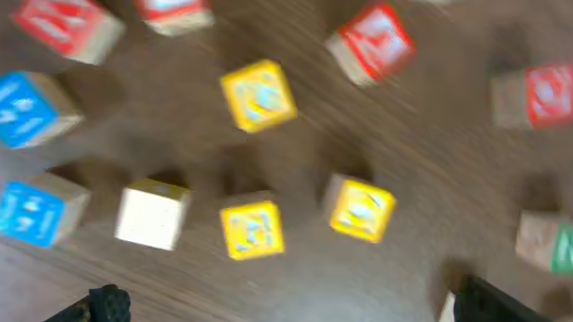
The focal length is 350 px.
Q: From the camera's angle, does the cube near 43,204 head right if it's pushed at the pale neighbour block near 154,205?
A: yes
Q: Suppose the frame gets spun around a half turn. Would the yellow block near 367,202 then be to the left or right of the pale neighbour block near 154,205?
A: left
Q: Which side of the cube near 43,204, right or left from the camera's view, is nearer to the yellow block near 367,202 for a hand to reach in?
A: right
